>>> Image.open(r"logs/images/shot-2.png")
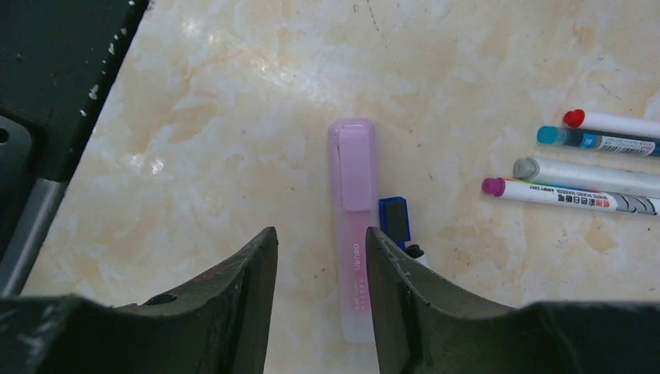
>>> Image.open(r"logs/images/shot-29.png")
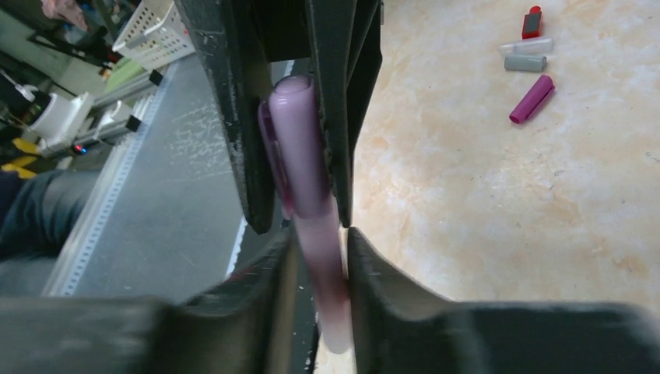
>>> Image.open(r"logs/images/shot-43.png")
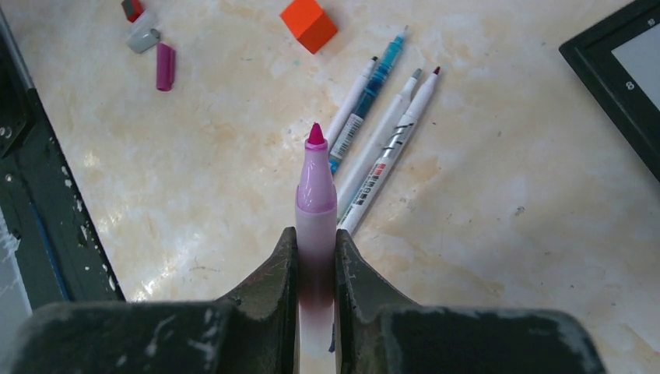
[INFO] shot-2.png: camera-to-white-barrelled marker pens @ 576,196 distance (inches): 7.0
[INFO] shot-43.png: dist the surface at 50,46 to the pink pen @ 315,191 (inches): 18.2
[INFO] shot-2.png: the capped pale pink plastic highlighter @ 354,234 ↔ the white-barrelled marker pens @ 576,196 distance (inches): 4.7
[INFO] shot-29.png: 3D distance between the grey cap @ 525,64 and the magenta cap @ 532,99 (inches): 1.6
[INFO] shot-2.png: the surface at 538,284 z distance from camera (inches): 7.6
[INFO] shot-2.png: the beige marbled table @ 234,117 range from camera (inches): 6.9
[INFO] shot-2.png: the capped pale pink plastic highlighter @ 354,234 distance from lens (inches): 6.7
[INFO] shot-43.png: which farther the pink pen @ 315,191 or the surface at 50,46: surface at 50,46
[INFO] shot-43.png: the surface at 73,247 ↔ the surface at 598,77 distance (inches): 17.5
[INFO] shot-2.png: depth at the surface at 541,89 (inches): 7.1
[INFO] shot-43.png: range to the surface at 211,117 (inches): 11.0
